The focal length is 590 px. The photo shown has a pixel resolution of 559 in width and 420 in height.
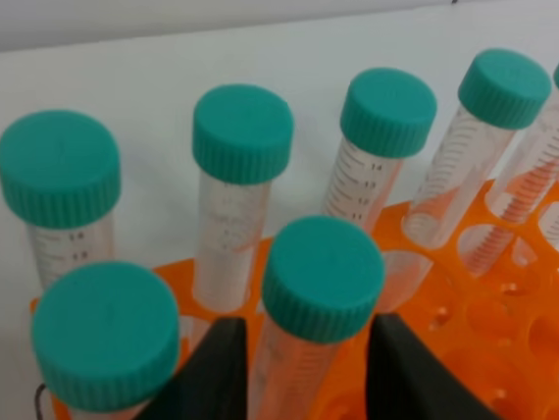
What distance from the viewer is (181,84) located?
1.043 ft

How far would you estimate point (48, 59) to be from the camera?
0.313 meters

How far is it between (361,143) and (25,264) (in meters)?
0.146

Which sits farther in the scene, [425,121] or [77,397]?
[425,121]

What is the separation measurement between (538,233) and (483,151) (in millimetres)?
60

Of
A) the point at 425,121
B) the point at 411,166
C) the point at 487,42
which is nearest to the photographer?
the point at 425,121

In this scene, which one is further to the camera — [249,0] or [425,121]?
[249,0]

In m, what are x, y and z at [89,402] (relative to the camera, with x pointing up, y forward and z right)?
(-0.027, 0.085, -0.027)

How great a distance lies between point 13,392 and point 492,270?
0.556ft

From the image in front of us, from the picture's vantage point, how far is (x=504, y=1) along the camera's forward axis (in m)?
0.451

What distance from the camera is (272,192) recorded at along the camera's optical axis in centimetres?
27.5

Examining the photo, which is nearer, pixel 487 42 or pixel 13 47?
pixel 13 47

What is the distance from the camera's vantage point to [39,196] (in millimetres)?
107

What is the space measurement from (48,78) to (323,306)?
10.04 inches

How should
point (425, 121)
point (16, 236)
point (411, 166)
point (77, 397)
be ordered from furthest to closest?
1. point (411, 166)
2. point (16, 236)
3. point (425, 121)
4. point (77, 397)

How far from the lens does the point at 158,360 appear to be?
84 millimetres

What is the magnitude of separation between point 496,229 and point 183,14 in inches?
8.91

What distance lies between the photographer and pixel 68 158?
11.1cm

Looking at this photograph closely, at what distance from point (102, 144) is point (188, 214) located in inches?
5.68

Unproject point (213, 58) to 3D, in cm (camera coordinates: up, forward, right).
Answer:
(8.6, 34.0, -3.7)

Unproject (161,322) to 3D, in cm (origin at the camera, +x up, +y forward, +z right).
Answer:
(-1.6, 8.7, -1.7)

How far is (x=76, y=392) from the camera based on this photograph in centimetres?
8.3

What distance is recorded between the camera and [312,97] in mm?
330
